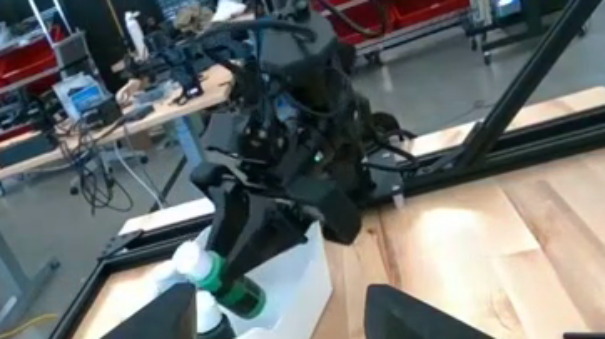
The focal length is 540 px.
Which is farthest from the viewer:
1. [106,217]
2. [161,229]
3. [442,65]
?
[442,65]

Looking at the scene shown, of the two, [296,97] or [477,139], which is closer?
[296,97]

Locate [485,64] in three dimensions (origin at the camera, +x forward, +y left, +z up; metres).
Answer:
(3.795, -1.182, 0.679)

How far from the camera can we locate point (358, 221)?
1.430 ft

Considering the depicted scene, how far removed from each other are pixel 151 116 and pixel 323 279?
1.652m

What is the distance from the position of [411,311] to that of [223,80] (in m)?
2.062

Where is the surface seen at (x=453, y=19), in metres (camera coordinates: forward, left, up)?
(4.090, -1.048, 1.051)

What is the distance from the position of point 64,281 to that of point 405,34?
2.961 m

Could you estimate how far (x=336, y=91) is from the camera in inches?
19.50

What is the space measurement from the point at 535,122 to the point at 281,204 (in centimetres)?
42.5

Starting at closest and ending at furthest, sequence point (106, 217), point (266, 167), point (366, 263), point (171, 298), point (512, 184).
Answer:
point (171, 298)
point (266, 167)
point (366, 263)
point (512, 184)
point (106, 217)

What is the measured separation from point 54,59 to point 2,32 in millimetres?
551

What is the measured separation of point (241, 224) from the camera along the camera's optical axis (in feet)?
1.589

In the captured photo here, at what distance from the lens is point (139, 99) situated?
224.7 cm

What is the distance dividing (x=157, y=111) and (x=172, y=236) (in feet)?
4.500

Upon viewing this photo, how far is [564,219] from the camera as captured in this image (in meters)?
0.556

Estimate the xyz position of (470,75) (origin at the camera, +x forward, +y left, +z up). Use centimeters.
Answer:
(365.0, -104.7, 58.2)

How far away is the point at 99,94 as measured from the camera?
2.330 m

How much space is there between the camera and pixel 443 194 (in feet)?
2.205

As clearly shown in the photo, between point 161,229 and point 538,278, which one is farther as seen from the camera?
point 161,229

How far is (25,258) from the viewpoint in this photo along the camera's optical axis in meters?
3.211

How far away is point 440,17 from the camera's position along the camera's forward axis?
13.607ft

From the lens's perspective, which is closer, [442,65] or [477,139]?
[477,139]
